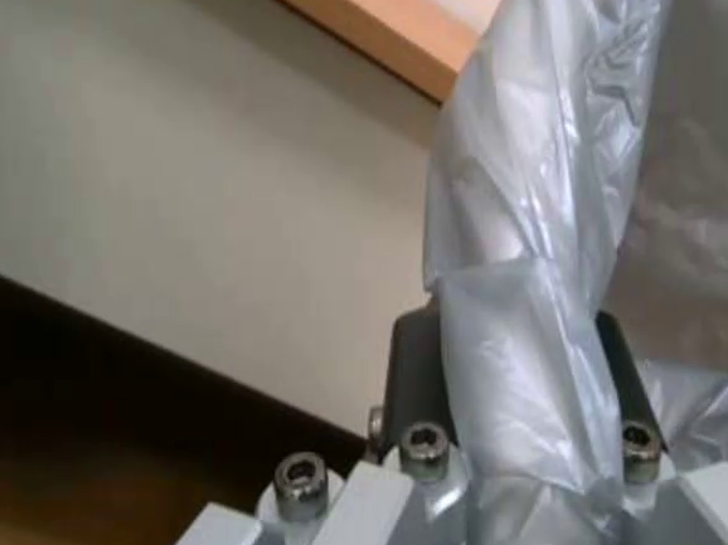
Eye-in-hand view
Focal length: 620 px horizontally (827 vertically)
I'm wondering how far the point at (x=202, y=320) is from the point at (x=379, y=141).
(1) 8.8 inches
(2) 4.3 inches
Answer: 2
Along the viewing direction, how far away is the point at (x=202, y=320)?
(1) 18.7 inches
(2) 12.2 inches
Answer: 2
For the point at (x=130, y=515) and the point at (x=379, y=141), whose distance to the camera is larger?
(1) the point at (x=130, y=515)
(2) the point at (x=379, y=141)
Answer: 1
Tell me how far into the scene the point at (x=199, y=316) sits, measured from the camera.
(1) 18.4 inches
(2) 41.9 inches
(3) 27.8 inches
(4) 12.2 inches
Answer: 4
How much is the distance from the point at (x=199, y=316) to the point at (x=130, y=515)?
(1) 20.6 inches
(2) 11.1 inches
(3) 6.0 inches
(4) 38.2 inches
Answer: 2
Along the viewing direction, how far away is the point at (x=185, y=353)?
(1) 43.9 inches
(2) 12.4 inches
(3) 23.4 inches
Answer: 2
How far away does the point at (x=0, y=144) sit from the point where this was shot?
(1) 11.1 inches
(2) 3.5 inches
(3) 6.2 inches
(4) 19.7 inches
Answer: 1
